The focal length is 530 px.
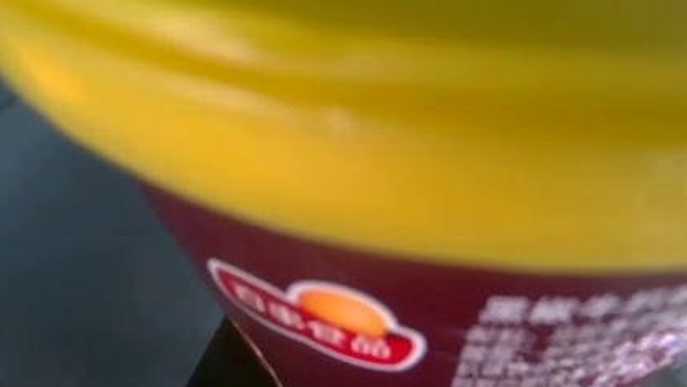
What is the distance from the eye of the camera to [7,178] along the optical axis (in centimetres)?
26.4

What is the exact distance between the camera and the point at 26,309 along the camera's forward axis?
238mm

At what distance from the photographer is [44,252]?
0.822 feet

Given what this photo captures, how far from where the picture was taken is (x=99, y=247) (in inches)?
10.11

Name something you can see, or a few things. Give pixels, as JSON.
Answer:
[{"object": "yellow lid", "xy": [387, 83]}]

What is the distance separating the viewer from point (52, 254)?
0.823 ft

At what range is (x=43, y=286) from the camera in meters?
0.24

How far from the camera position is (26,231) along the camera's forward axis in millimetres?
254
